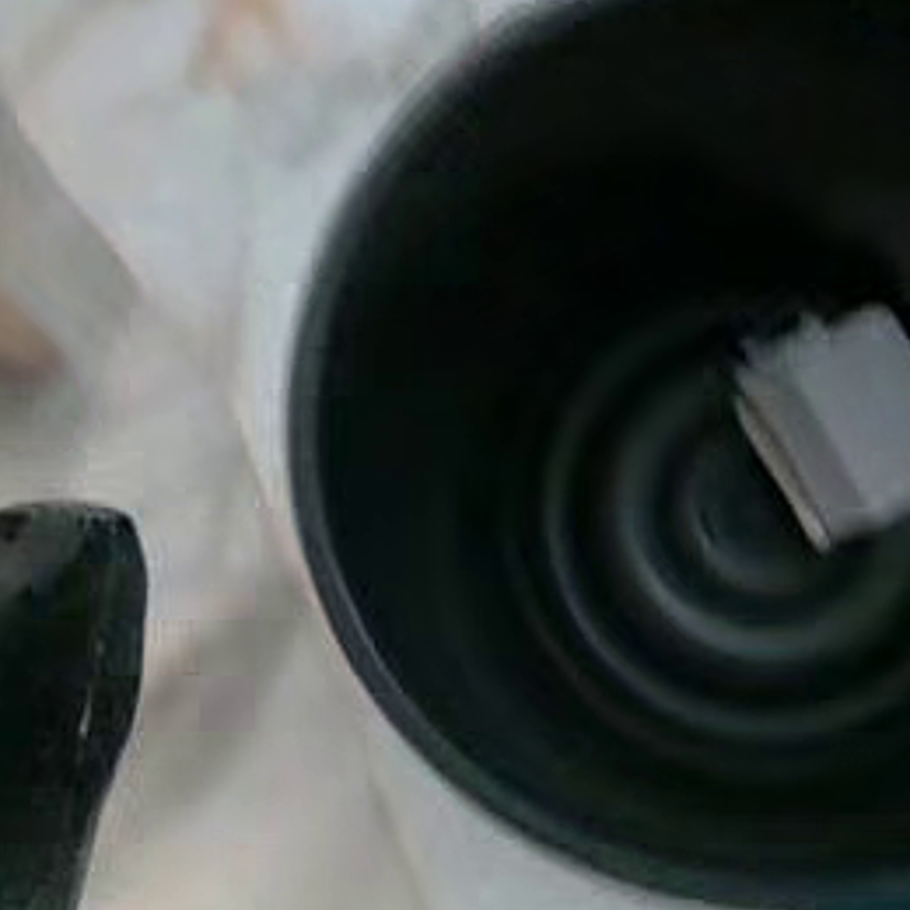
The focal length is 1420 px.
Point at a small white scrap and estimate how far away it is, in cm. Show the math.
Pixel: (848, 418)
Edge pixels: (802, 324), (898, 515)
Size in the image = sqrt((898 - 802)^2 + (515 - 324)^2) = 214 px
Physical size ≈ 9.9 cm
Depth = focal length * physical size / size in the image = 1420 * 9.9 / 214 = 65.7 cm
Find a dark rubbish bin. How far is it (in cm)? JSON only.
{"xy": [638, 547], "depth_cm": 69.2}
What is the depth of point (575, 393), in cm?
67.8
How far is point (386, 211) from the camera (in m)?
0.440
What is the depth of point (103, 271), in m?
0.793
